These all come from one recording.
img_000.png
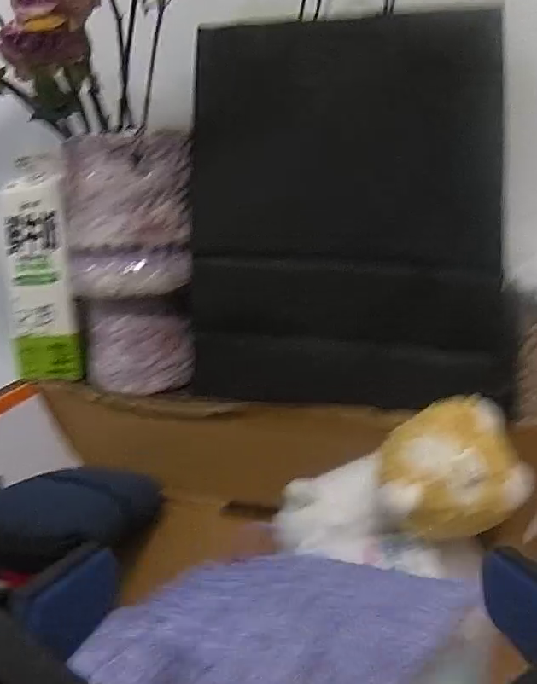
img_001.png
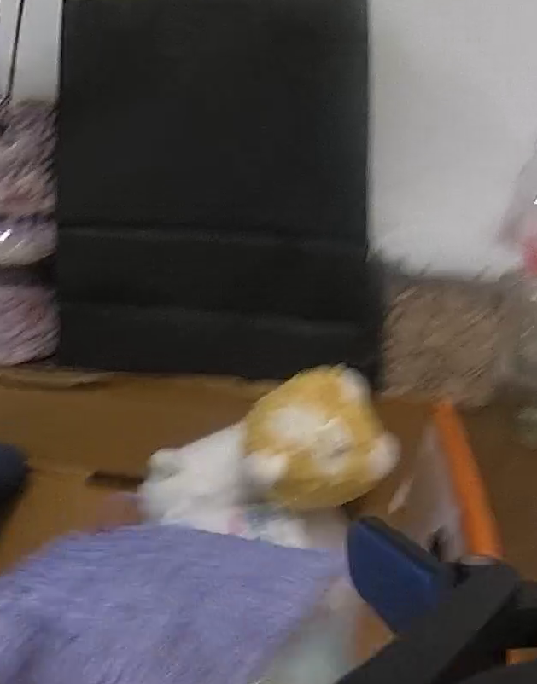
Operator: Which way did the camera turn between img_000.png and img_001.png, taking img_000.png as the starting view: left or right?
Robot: Right.
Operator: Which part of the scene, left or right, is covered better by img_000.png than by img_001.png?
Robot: Left.
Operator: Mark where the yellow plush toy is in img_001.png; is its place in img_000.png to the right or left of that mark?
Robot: Right.
